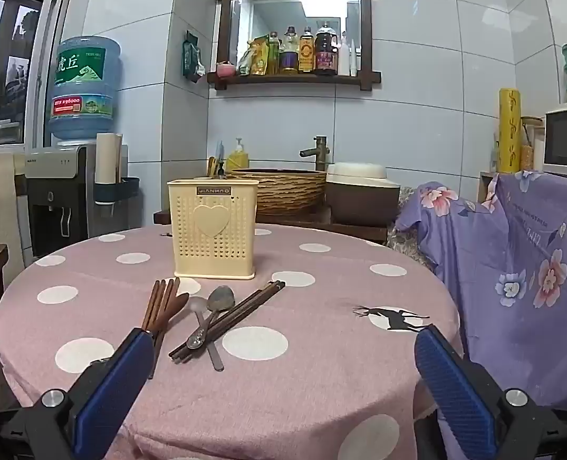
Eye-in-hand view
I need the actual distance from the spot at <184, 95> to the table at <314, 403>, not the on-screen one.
50.5 inches.
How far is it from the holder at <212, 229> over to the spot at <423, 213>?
26.2 inches.
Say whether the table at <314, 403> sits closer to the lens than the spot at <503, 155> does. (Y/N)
Y.
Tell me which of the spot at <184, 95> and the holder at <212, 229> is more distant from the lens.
The spot at <184, 95>.
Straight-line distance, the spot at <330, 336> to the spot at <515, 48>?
64.3 inches.
